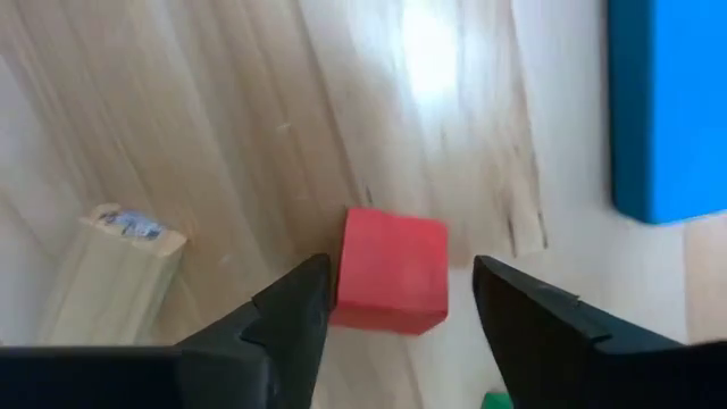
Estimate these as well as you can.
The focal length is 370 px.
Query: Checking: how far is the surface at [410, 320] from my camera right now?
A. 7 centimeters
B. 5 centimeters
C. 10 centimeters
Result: C.
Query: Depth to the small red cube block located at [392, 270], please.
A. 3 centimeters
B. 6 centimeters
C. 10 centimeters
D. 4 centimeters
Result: C.
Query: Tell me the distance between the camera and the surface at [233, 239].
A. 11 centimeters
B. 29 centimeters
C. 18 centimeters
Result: A.
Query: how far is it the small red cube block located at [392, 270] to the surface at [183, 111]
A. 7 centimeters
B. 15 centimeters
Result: A.
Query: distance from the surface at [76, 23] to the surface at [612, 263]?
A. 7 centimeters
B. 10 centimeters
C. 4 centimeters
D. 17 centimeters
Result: D.
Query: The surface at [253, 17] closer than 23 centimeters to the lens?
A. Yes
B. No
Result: A.
